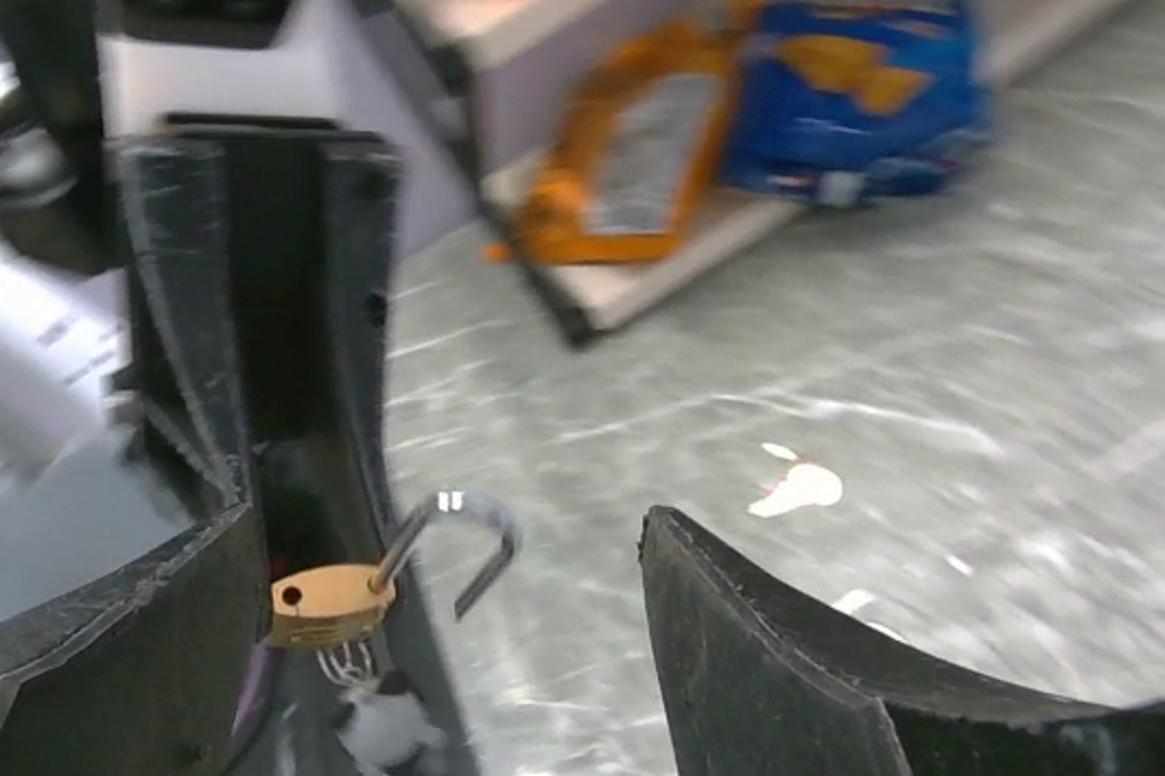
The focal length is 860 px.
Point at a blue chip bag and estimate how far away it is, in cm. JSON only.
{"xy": [862, 106], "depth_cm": 55.3}
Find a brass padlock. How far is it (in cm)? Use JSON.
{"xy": [331, 606], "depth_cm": 20.9}
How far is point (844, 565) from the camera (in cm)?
42.8
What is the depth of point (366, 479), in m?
0.225
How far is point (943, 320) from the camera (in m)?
0.499
